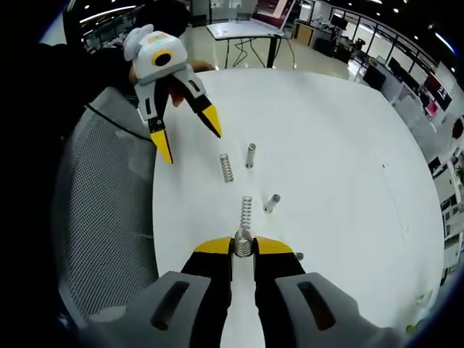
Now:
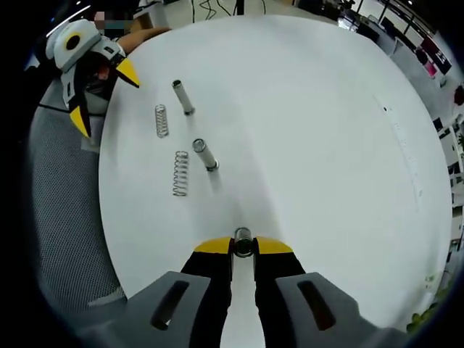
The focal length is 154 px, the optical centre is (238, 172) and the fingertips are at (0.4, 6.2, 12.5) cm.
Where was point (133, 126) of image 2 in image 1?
[197, 164]
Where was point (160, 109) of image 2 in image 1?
[223, 156]
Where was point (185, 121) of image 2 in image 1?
[246, 172]
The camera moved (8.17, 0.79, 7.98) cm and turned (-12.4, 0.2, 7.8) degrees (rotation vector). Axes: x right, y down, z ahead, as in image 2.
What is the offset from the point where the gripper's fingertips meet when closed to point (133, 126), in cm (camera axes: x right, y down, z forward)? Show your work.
Same point in image 1: (197, 164)
Lens distortion: too large to triangulate
Estimated depth ~ 19.6 cm
Right of the camera ~ -16.6 cm
Down from the camera ~ -7.3 cm
Offset = (right, down, depth) - fingertips = (-16.6, -7.3, 19.6) - (0.4, 6.2, 12.5) = (-17.0, -13.5, 7.1) cm
Would closing now pinch that exact spot? no
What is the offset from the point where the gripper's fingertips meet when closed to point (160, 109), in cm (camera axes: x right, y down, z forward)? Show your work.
Same point in image 1: (223, 156)
Lens distortion: too large to triangulate
Estimated depth ~ 20.1 cm
Right of the camera ~ -11.9 cm
Down from the camera ~ -9.7 cm
Offset = (right, down, depth) - fingertips = (-11.9, -9.7, 20.1) - (0.4, 6.2, 12.5) = (-12.3, -15.9, 7.6) cm
Would closing now pinch that exact spot? no
